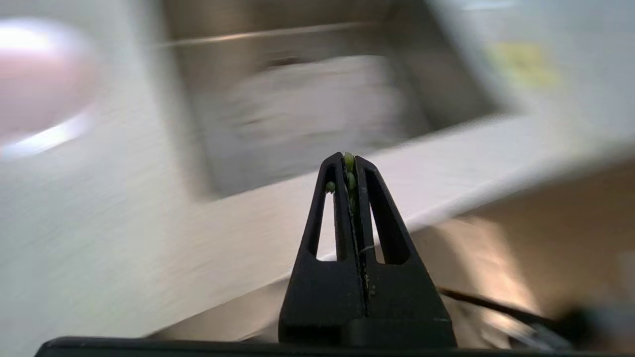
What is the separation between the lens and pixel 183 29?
57.8 centimetres

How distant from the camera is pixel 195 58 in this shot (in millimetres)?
606

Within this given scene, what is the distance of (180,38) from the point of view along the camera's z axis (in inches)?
23.31
